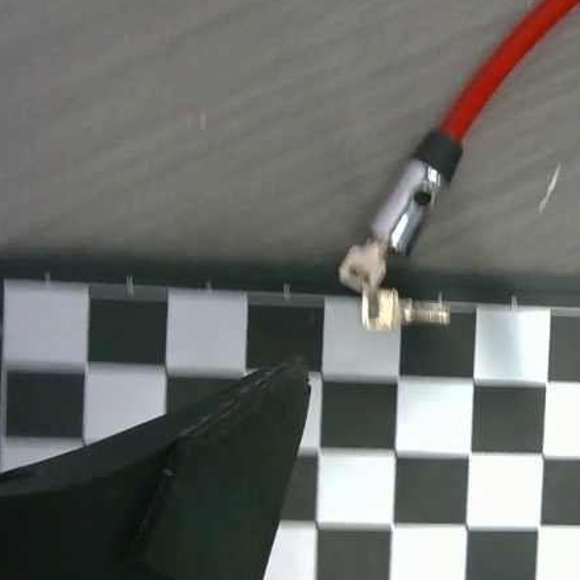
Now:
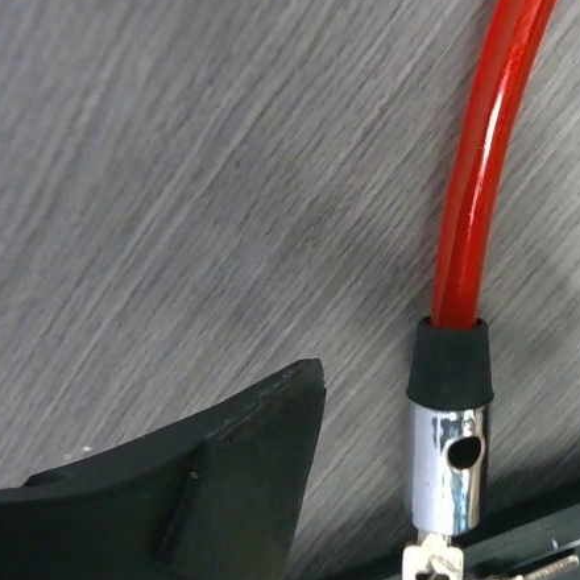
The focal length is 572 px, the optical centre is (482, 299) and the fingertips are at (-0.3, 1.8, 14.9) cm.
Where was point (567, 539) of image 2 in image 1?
[449, 298]
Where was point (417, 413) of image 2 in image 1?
[411, 163]
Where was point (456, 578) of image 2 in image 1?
[374, 282]
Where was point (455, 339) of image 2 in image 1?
[448, 139]
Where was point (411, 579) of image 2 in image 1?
[346, 269]
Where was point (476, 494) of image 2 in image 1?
[414, 232]
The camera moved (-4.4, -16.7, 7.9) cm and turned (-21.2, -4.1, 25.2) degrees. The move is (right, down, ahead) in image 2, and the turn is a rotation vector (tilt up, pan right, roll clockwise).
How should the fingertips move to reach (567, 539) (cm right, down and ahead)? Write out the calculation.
Match in image 1: (449, 298)
Lens distortion: small
Without the rotation = (449, 298) rotated by (21.2, 4.1, -25.2) degrees = (443, 90)
Disparity in y = 90 - 539 = -449 px
Pixels from centre = 90 - 299 = -209 px
Depth = (focal length × move down - pixels from centre × move ahead) / disparity = (572 × (-16.7) - (-209) × 7.9) / (-449) = (-9552.4 - (-1651.1)) / (-449) = -7901.3 / (-449) = 17.6 cm
Right of the camera = (x - centre x) × depth / focal length = (567 - 482) × 17.6 / 572 = 2.6 cm
Down from the camera = (y - centre y) × depth / focal length = (539 - 299) × 17.6 / 572 = 7.4 cm
Offset = (right, down, depth) - fingertips = (2.6, 7.4, 17.6) - (-0.3, 1.8, 14.9) = (2.9, 5.6, 2.7) cm
Is that point where the fingertips would close? no
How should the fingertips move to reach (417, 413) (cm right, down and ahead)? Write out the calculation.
Match in image 1: (411, 163)
Lens distortion: small
Without the rotation = (411, 163) rotated by (21.2, 4.1, -25.2) degrees = (334, -39)
Disparity in y = -39 - 413 = -452 px
Pixels from centre = -39 - 299 = -338 px
Depth = (focal length × move down - pixels from centre × move ahead) / disparity = (572 × (-16.7) - (-338) × 7.9) / (-452) = (-9552.4 - (-2670.2)) / (-452) = -6882.2 / (-452) = 15.2 cm
Right of the camera = (x - centre x) × depth / focal length = (417 - 482) × 15.2 / 572 = -1.7 cm
Down from the camera = (y - centre y) × depth / focal length = (413 - 299) × 15.2 / 572 = 3.0 cm
Offset = (right, down, depth) - fingertips = (-1.7, 3.0, 15.2) - (-0.3, 1.8, 14.9) = (-1.4, 1.2, 0.3) cm
Is that point where the fingertips would close? yes
